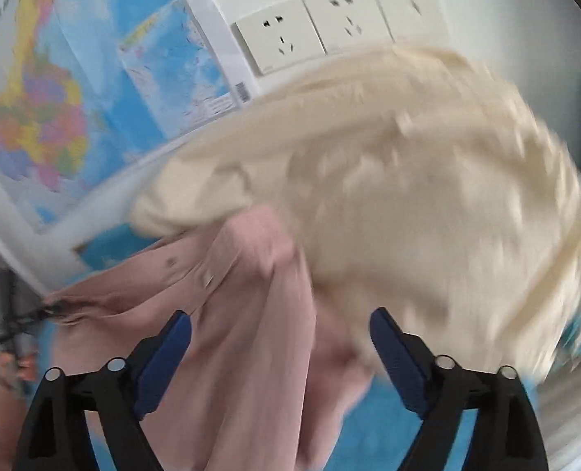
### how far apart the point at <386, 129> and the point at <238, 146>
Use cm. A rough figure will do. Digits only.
17

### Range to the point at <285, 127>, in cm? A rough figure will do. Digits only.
27

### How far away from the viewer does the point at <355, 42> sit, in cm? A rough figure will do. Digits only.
24

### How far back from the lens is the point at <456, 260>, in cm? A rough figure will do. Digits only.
16

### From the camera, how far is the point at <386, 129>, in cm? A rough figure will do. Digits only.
21

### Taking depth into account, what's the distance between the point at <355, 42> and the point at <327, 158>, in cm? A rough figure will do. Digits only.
17

